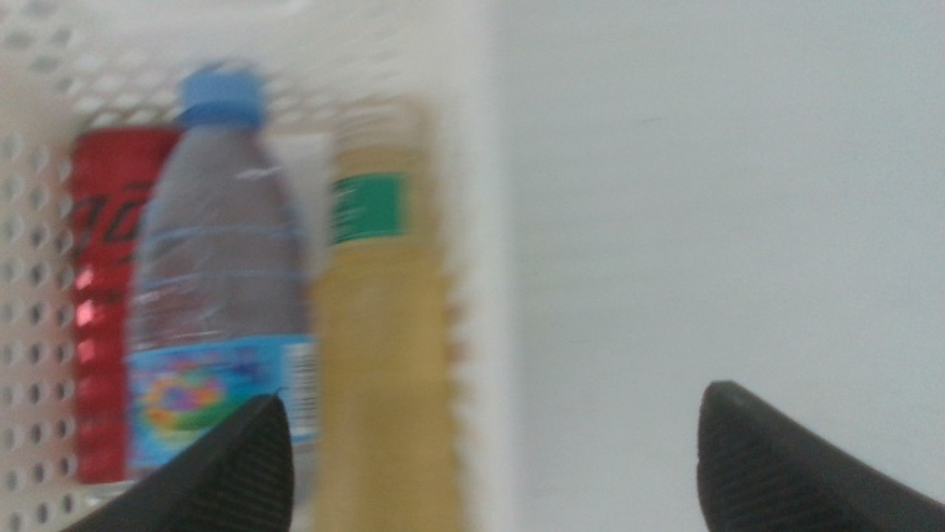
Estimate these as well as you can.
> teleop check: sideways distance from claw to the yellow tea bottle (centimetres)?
Left 3.7 cm
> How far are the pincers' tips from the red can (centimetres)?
23.2 cm
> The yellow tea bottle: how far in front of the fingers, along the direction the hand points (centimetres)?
13.2 cm
